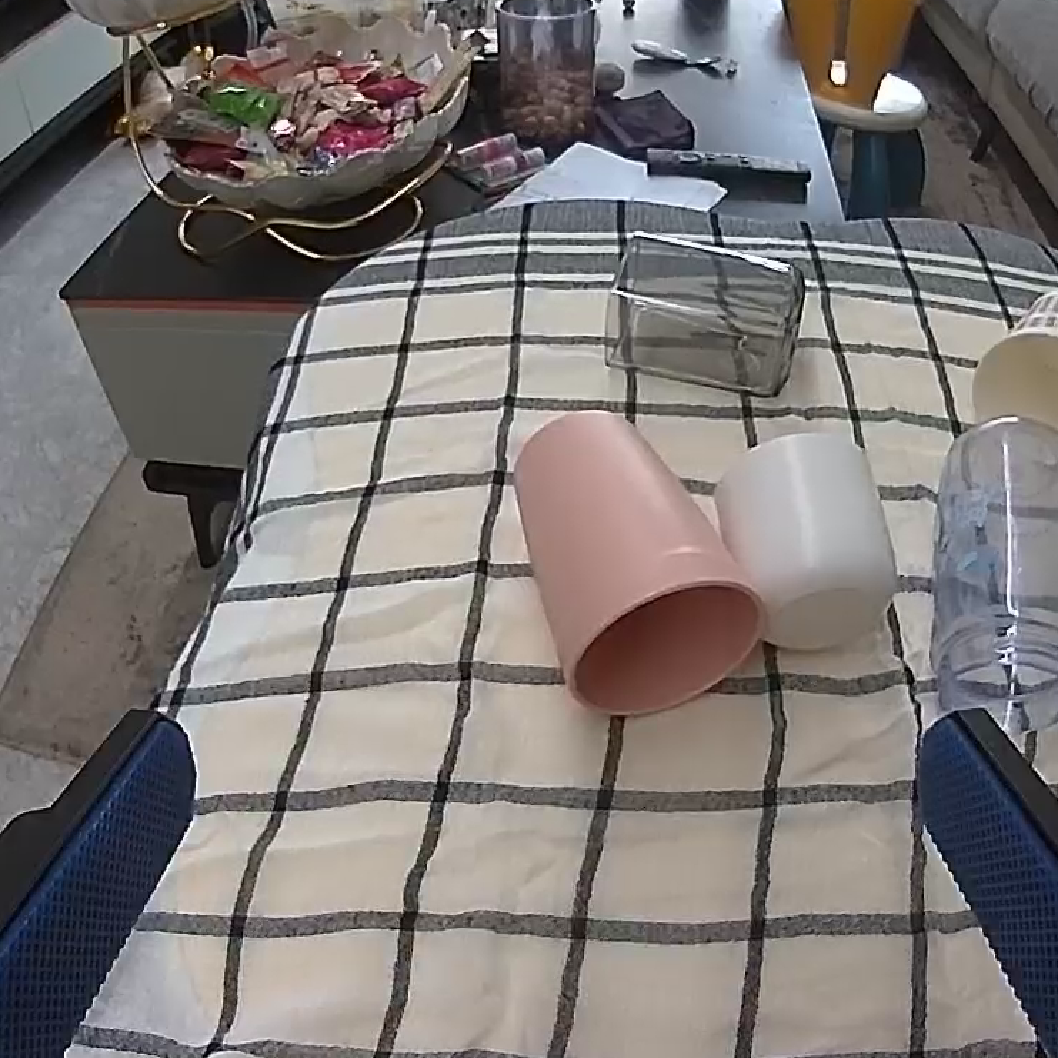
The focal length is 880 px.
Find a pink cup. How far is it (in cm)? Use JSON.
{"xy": [631, 578], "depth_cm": 28.8}
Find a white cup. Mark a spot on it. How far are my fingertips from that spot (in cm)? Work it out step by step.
Where the fingertips would meet: at (554, 699), depth ~ 13.1 cm
White cup: at (810, 536), depth ~ 31.8 cm
Forward = object depth - fingertip depth = 31.8 - 13.1 = 18.7 cm
Right of the fingertips ~ 9.5 cm
Down from the fingertips ~ -1.0 cm
Total distance = sqrt(forward**2 + right**2 + down**2) = sqrt(18.7**2 + 9.5**2 + (-1.0)**2) = 21.0 cm
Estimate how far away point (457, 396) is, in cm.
45.0
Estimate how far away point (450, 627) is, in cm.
35.4
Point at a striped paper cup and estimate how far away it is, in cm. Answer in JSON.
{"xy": [1045, 371], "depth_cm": 38.7}
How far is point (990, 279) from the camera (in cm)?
52.5
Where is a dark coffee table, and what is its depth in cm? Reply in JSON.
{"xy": [738, 72], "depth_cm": 101.6}
